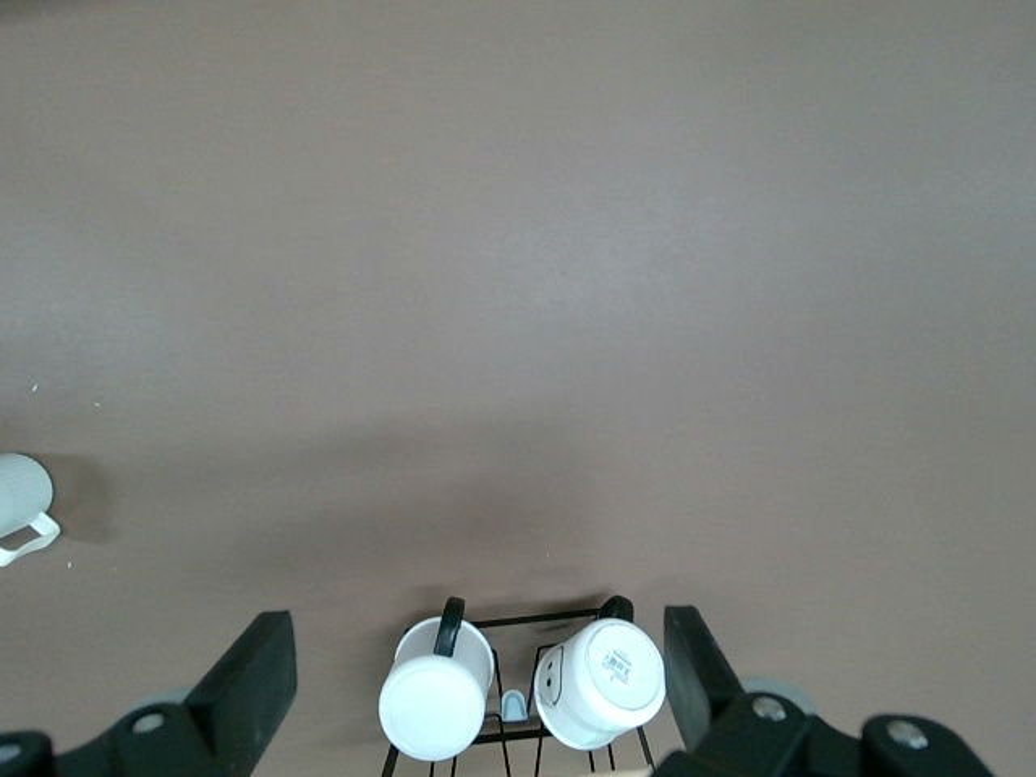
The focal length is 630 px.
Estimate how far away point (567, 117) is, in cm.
60.2
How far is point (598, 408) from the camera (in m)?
0.632
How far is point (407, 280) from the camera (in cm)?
61.7
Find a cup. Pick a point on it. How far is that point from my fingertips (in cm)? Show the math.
Where the fingertips would meet: pixel (480, 619), depth ≈ 16.4 cm
Cup: pixel (437, 683), depth ≈ 50.3 cm
Forward = object depth - fingertip depth = 50.3 - 16.4 = 33.9 cm
Right of the fingertips ≈ -5.7 cm
Down from the fingertips ≈ 17.7 cm
Total distance = sqrt(forward^2 + right^2 + down^2) = sqrt(33.9^2 + (-5.7)^2 + 17.7^2) = 38.7 cm
